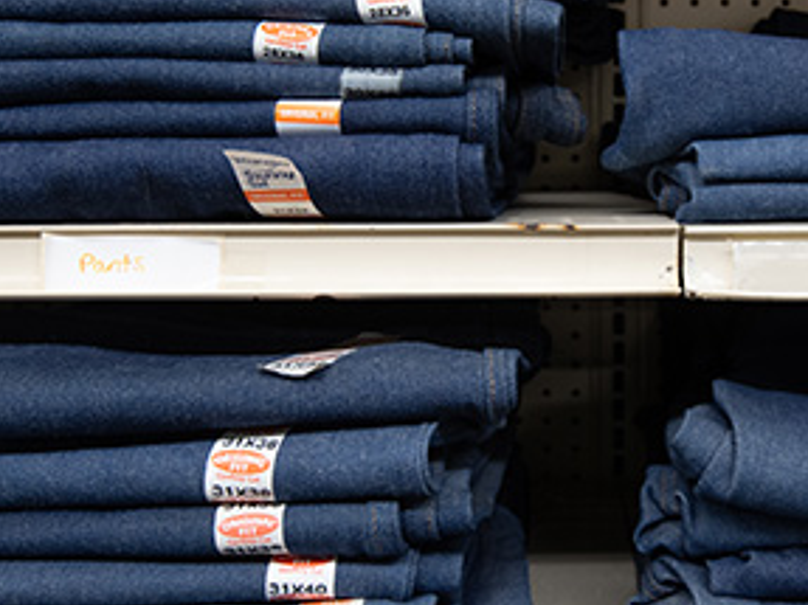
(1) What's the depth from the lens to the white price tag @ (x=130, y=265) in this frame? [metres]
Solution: 0.539 m
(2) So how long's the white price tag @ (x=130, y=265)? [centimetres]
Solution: 8.7 cm
